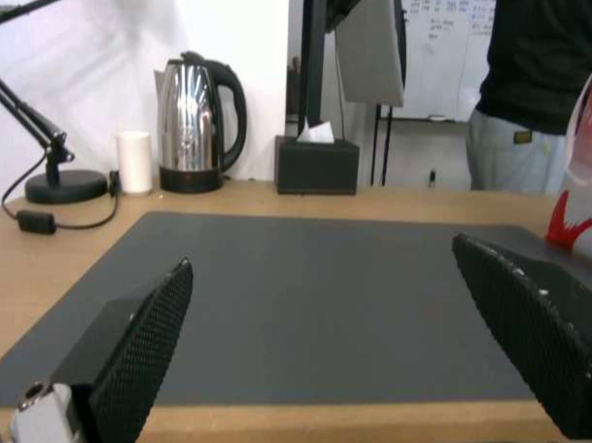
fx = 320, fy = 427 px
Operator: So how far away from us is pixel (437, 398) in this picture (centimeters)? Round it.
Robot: 26
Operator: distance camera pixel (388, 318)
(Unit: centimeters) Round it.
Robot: 35
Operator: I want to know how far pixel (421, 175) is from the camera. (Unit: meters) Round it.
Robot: 2.94
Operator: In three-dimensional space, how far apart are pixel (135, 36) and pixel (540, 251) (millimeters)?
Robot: 940
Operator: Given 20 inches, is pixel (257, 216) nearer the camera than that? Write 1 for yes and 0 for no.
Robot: 0
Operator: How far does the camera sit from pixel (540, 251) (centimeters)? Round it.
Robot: 55
